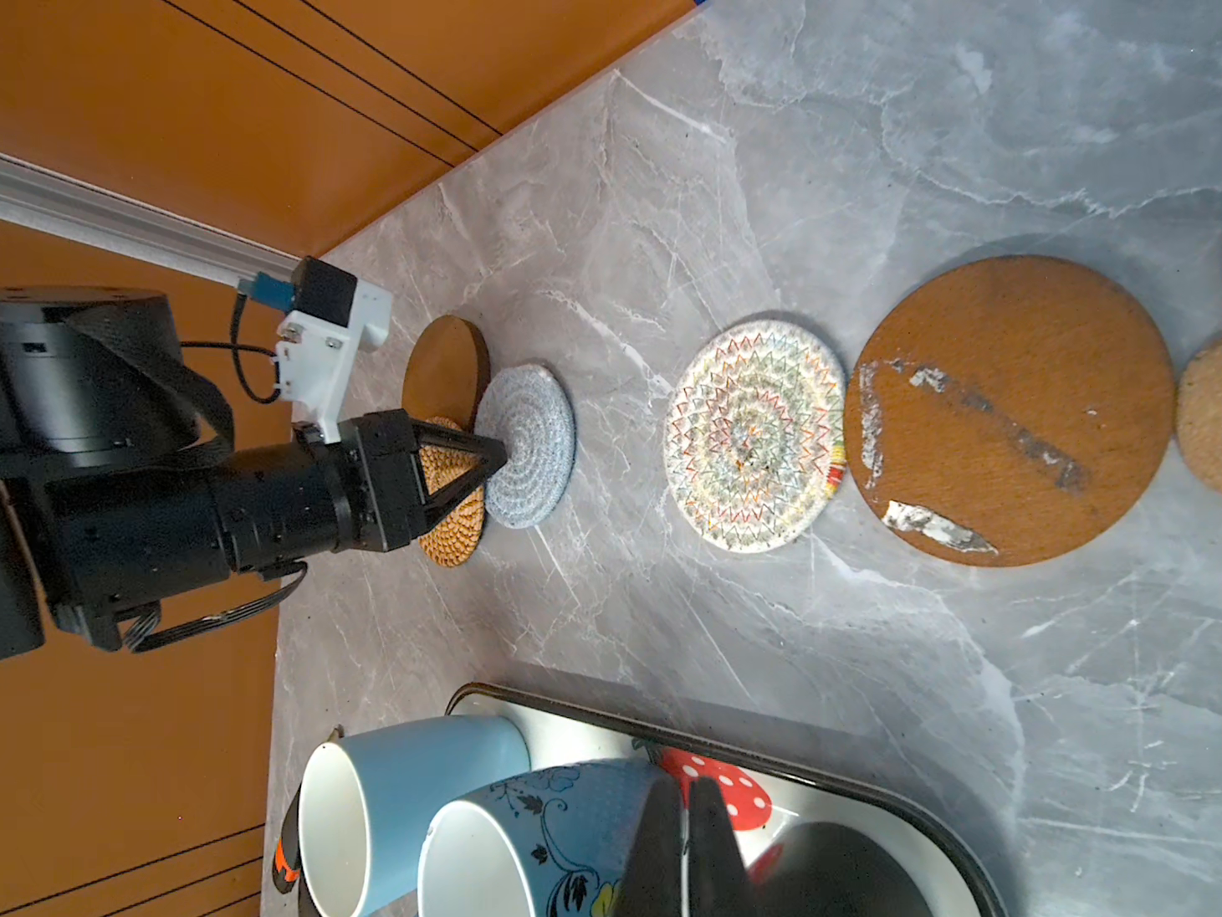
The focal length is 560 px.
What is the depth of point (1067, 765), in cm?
19.7
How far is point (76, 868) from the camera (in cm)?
54.6
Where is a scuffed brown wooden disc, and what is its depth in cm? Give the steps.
Pixel: (1010, 391)
Edge pixels: (1009, 257), (1009, 566)
Span in pixels = 566 − 257 = 309 px
True span ≈ 10.7 cm
Distance = focal length × true span ÷ span in pixels = 560 × 10.7 ÷ 309 = 19.4 cm
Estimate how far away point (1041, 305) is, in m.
0.201
